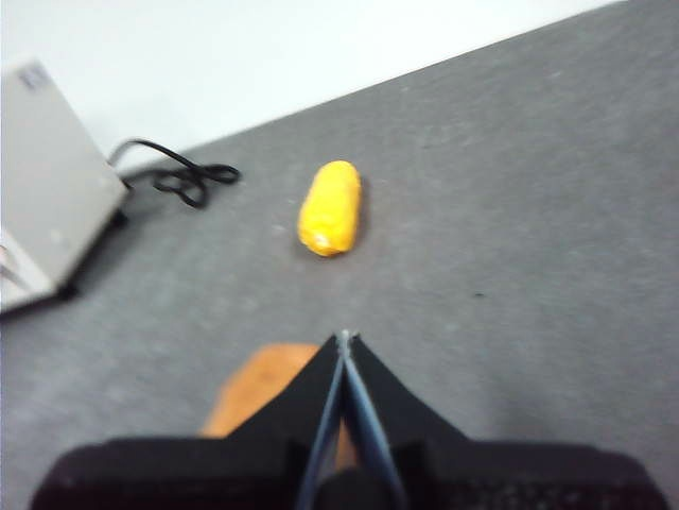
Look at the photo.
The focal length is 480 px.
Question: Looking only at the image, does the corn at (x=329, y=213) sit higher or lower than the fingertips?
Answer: higher

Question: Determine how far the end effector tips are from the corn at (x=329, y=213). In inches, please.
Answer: ~10 inches

